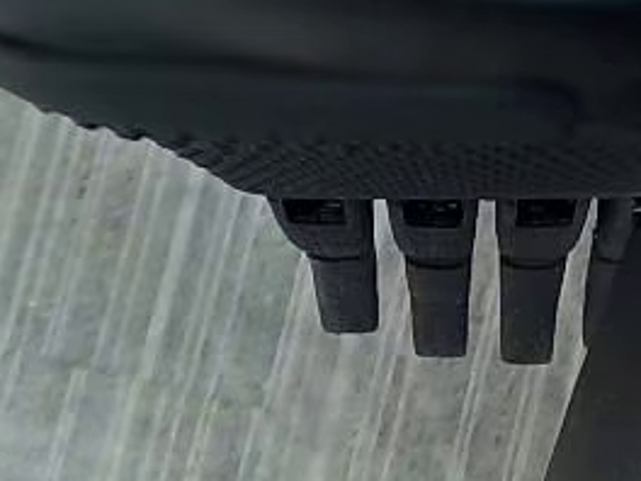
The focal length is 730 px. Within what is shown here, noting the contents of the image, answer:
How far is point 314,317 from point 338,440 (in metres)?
0.093

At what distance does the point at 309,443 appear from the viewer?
54.1cm

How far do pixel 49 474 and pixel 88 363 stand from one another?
0.270 feet

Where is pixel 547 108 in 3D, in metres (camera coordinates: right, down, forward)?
(0.019, -0.011, 0.061)

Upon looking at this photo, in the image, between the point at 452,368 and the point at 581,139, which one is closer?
the point at 581,139

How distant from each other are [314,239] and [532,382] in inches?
17.42

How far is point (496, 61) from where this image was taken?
0.057 m

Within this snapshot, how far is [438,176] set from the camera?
8.2 centimetres

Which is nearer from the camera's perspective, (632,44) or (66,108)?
(632,44)

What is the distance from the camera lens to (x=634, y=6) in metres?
0.050

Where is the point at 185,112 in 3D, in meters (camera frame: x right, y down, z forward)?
(-0.011, -0.011, 0.071)

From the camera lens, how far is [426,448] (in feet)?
1.734

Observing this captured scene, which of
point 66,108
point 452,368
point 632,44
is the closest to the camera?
point 632,44

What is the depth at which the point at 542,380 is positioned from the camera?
1.727ft

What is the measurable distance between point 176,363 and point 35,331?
101 mm

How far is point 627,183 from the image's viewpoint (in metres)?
0.074

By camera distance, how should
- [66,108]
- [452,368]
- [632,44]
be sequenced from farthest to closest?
1. [452,368]
2. [66,108]
3. [632,44]

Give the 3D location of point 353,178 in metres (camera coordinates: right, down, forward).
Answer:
(0.004, -0.007, 0.087)

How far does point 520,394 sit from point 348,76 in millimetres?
506

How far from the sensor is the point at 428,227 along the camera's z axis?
11.7cm

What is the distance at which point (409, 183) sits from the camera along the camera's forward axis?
86 mm

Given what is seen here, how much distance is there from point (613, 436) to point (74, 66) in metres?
0.057

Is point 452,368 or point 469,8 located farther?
point 452,368
